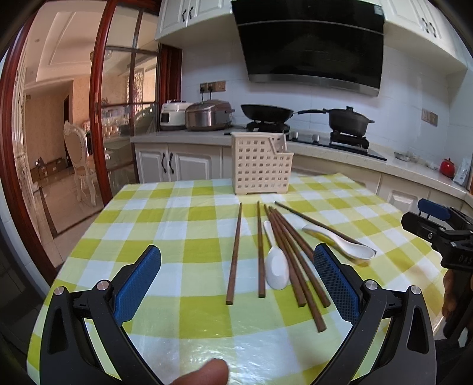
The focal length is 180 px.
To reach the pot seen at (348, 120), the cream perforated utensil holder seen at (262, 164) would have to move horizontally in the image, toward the right.
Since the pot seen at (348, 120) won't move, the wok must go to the right in the image to meet it.
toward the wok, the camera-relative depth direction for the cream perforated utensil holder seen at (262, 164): farther
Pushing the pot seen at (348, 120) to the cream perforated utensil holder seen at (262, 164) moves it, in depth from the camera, closer
